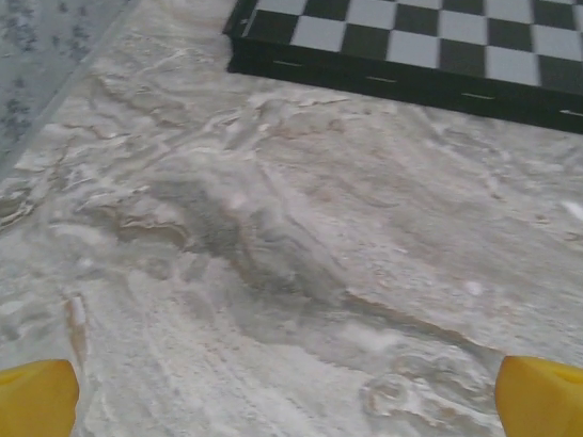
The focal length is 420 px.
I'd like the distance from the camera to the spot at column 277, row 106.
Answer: About 36.7 centimeters.
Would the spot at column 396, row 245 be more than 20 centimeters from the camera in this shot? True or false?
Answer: True.
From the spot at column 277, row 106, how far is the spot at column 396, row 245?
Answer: About 16.1 centimeters.
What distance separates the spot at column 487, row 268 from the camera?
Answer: About 29.5 centimeters.
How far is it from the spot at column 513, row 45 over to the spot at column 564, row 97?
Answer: About 6.2 centimeters.
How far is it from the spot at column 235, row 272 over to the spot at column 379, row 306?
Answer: About 9.9 centimeters.
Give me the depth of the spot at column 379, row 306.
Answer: About 27.8 centimeters.
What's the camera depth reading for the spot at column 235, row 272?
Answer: About 28.6 centimeters.
